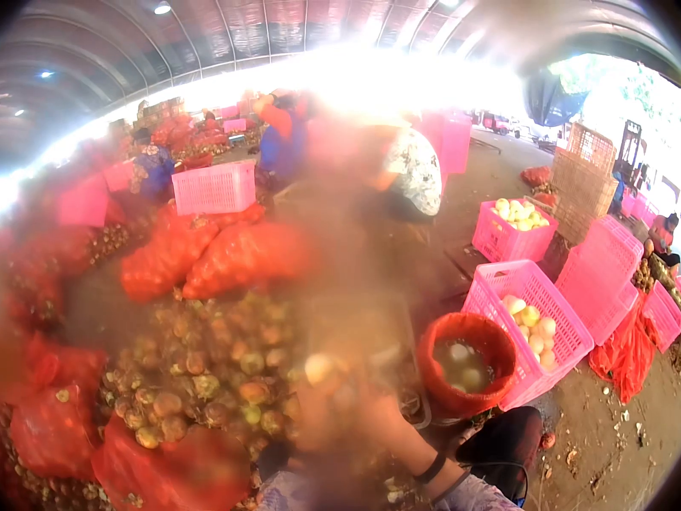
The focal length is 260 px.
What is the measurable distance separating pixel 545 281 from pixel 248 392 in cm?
119.3

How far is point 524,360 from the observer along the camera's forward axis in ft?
2.027

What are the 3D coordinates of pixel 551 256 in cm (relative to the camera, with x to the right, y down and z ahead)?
(148.5, 0.0, 139.6)

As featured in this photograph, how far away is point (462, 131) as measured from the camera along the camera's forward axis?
1833 mm

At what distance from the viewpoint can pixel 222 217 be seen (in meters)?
1.580

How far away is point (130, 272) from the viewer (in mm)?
1212

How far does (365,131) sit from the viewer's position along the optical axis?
122.7cm

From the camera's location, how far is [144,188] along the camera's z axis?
181.1 cm

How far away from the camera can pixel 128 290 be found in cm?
120.4

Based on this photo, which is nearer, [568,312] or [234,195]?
[568,312]

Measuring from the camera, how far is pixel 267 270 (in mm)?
1307

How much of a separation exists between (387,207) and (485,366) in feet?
3.198

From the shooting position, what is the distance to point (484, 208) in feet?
4.332

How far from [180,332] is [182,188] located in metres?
1.030

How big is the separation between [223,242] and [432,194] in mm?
1127

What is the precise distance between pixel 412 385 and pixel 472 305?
0.436 meters

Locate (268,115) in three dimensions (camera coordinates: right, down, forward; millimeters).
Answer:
(-459, -920, 1489)

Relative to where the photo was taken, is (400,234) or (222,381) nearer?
(222,381)

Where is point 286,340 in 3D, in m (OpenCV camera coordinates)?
(-0.203, 0.322, 0.937)

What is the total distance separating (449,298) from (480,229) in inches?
17.81
